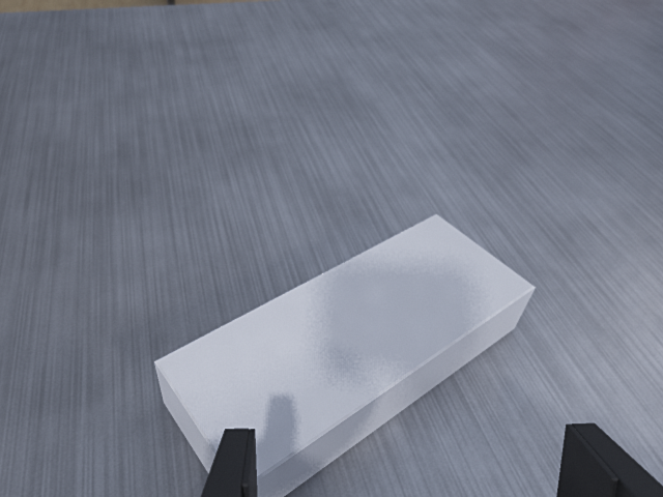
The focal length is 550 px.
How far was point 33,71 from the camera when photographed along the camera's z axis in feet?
1.155

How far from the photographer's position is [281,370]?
0.579 feet

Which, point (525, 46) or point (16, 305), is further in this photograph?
point (525, 46)

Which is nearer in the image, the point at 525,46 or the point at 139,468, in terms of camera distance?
the point at 139,468

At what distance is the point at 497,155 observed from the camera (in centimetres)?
32.5

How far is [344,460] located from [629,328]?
0.136 m

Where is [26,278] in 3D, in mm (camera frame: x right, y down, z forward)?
(-129, 12, 228)

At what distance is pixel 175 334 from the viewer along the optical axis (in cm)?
21.4

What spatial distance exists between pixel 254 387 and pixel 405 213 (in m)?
0.139

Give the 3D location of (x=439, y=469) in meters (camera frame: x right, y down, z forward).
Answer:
(0.036, 0.073, 0.186)

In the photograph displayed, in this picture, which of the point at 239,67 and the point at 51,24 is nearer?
the point at 239,67

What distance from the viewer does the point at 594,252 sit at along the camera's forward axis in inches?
10.69

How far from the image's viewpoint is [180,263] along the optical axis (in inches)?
9.52

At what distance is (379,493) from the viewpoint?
0.178 meters

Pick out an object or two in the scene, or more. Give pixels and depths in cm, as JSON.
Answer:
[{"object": "block", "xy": [342, 351], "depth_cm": 18.4}]

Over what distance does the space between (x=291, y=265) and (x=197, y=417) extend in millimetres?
98

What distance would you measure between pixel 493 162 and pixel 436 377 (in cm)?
16.1

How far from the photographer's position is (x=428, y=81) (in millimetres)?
385
